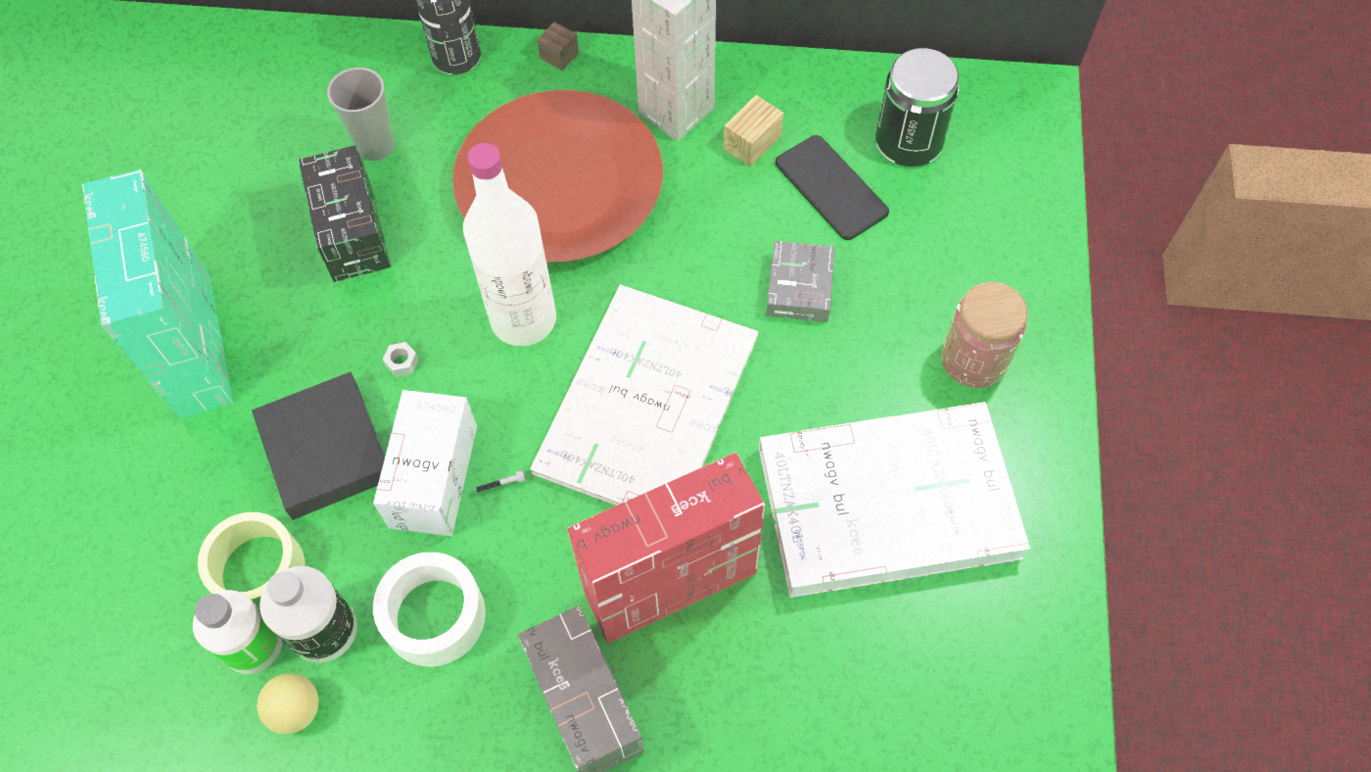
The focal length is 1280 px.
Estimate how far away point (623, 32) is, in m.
1.684
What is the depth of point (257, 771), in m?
1.236
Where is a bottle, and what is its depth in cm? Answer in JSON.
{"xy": [235, 632], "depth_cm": 119.9}
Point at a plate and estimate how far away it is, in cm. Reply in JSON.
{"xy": [570, 168], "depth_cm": 155.0}
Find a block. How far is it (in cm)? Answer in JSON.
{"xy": [753, 130], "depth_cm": 152.2}
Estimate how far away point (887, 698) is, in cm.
126.2
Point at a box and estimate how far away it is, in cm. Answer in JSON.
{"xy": [320, 445], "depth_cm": 135.6}
